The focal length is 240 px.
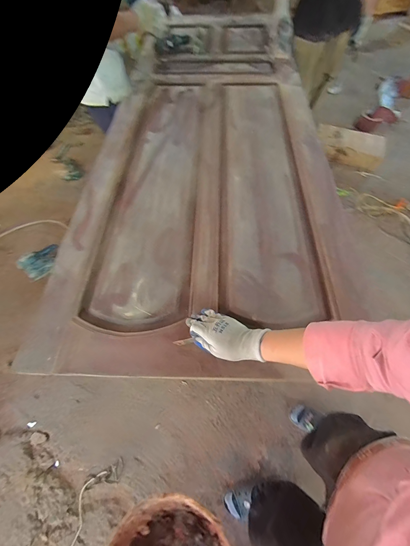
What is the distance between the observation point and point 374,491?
322 millimetres

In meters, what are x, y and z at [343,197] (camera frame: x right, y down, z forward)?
(1.050, -0.576, 1.808)

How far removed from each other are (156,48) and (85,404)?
1851 mm

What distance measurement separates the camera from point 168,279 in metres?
0.649

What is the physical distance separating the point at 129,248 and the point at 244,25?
1.765 m

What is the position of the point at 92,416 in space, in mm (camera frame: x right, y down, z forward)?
(-527, 676, 1149)

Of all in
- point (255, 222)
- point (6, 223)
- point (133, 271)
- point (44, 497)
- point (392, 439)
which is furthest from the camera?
point (6, 223)

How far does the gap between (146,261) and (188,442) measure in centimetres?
90.5

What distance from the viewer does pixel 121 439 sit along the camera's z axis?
110.2cm

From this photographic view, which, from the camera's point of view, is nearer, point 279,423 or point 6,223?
point 279,423

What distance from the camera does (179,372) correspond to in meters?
0.534

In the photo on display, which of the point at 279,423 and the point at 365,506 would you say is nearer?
the point at 365,506

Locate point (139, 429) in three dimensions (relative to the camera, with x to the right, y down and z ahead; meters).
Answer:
(-0.299, 0.719, 1.118)

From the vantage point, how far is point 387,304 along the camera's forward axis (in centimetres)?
134.9

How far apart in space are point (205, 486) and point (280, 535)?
38.2 cm

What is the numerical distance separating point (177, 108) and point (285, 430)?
1.544 meters

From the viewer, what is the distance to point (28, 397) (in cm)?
116.8

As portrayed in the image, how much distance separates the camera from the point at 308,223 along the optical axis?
2.400 ft

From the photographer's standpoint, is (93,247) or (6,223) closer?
(93,247)

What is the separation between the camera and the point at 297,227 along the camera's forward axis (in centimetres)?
72.2

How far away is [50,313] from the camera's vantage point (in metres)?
0.591

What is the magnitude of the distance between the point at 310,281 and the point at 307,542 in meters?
0.767

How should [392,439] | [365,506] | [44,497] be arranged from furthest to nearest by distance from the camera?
[44,497] > [392,439] > [365,506]
